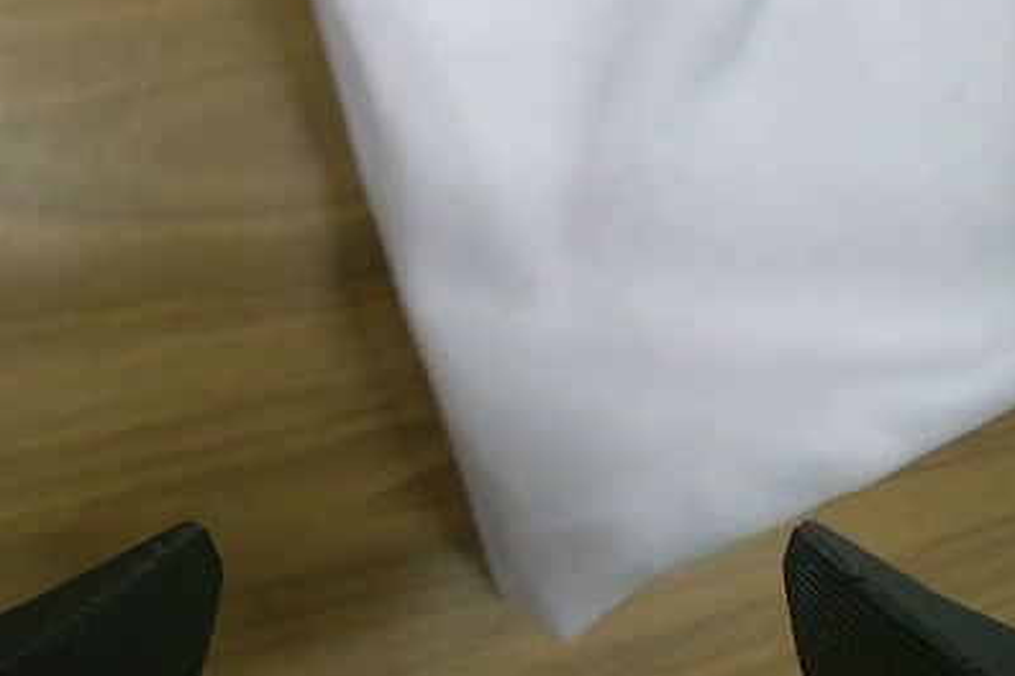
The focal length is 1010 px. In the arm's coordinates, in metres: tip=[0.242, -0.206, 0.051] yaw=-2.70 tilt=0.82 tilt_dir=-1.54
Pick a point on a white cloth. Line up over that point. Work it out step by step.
White cloth: at (790, 126)
Spot straight below the gripper: (412, 493)
Gap right in the image ≈ 0.067 m
Gap up in the image ≈ 0.068 m
Image right, in the arm's axes = (cos(yaw), sin(yaw)) = (cos(-2.70), sin(-2.70)) = (-0.904, -0.427)
Image up, in the arm's axes = (-sin(yaw), cos(yaw)) = (0.427, -0.904)
Move = gap right × image right + gap up × image up = 0.067 × (-0.904, -0.427) + 0.068 × (0.427, -0.904) = (-0.032, -0.090) m
New position = tip + move = (0.242, -0.206) + (-0.032, -0.090) = (0.210, -0.296) m
Length of the move = √((-0.032)² + (-0.090)²) = 0.096 m
Already lined up (within 0.02 m)? 0.096 ≥ 0.02, so no
